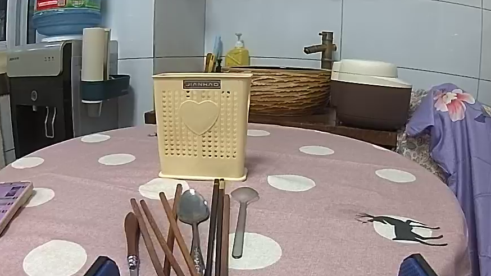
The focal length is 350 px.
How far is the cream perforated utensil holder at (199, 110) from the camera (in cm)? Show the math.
Actual span: about 13.1 cm
Edges: (157, 125), (246, 127)
Span in the image = sqrt((246 - 157)^2 + (127 - 125)^2) = 89 px
Depth = focal length * actual span / span in the image = 350 * 13.1 / 89 = 51.5 cm
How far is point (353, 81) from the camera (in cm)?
87.5
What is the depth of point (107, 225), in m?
0.36
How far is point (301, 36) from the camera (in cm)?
134.7
